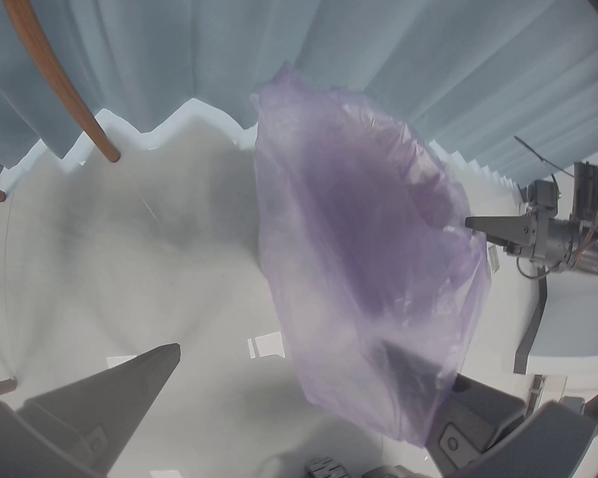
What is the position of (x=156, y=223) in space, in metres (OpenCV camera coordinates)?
(-0.251, -0.029, 0.300)

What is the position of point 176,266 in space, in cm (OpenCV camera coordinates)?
(-20.6, 4.7, 29.8)

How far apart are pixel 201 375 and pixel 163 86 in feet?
1.681

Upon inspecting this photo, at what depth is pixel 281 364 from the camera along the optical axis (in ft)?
1.046

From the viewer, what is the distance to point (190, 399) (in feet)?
0.805

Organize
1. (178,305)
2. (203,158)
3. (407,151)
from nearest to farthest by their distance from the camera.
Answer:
(407,151) → (178,305) → (203,158)

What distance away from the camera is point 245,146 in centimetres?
39.9

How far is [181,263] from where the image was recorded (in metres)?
0.303

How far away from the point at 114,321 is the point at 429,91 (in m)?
0.755

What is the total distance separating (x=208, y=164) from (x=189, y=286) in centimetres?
23.8

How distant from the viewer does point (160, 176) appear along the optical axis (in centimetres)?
32.1

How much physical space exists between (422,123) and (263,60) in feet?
1.708

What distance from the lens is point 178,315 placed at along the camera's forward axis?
0.279 m

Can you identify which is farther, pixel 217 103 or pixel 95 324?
pixel 217 103

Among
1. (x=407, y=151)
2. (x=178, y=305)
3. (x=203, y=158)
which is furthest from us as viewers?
(x=203, y=158)

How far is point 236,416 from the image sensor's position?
26.5 cm

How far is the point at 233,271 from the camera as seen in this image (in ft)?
1.091

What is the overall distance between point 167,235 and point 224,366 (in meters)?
0.246

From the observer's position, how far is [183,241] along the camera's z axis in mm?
312

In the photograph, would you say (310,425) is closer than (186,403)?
No

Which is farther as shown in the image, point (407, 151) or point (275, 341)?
point (275, 341)

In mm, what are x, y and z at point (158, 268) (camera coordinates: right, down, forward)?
(-235, 49, 285)

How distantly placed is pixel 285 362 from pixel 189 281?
22.2cm
